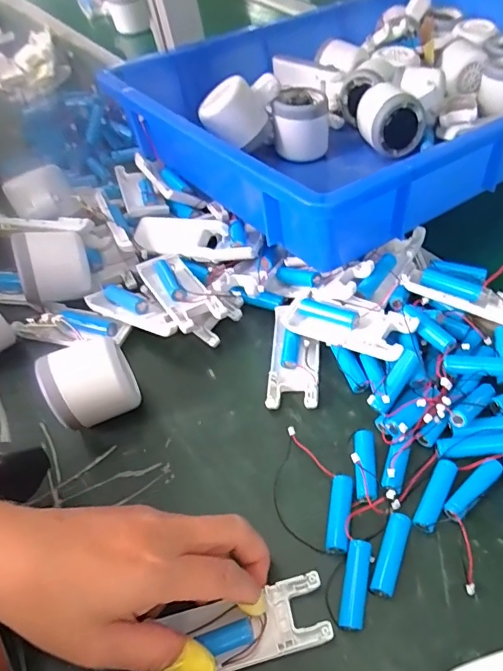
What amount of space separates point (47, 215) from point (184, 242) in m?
0.123

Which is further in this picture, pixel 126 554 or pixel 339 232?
pixel 339 232

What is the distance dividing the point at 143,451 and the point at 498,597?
10.40 inches

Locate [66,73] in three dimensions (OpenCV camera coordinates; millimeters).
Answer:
(-262, -374, 829)

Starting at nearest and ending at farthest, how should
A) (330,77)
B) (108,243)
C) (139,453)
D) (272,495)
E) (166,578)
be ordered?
(166,578), (272,495), (139,453), (108,243), (330,77)

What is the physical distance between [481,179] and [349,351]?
221 mm

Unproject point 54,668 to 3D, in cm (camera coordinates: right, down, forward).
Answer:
(-11.5, 19.7, 26.8)

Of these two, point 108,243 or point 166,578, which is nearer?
point 166,578

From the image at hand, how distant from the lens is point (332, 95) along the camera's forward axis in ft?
1.903

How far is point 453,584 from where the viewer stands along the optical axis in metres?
0.251

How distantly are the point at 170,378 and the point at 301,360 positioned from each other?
0.368ft

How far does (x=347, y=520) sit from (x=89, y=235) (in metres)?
0.355

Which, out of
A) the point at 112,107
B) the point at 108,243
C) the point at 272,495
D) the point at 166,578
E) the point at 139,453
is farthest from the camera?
the point at 112,107

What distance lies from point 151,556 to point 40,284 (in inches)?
12.01

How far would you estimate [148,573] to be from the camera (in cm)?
22.2

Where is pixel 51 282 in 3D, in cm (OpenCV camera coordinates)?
(-17.0, -3.9, 45.8)

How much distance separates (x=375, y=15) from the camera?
69.0 centimetres

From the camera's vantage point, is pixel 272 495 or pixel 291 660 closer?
pixel 291 660

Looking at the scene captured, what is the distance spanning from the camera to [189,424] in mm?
368

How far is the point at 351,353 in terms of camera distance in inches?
14.36

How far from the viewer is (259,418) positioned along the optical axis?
14.18 inches

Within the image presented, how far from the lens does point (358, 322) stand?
0.370m

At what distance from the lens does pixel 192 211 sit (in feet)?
1.676
